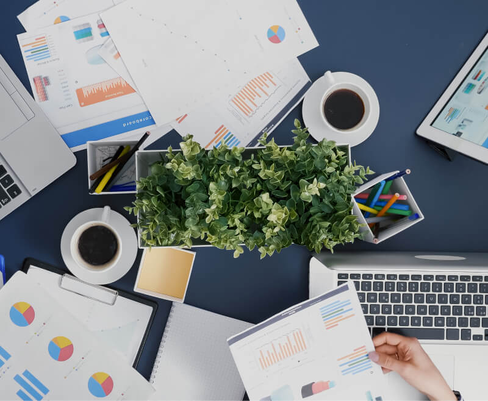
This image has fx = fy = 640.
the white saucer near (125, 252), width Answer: Somewhere near 5.0 inches.
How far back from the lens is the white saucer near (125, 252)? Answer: The camera is 41.0 inches from the white saucer near (125, 252).
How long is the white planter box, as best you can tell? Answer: I'd put the white planter box at 12.8 inches.
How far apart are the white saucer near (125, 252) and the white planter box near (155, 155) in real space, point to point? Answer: About 7.1 inches.
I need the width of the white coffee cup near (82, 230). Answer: Roughly 3.2 inches.
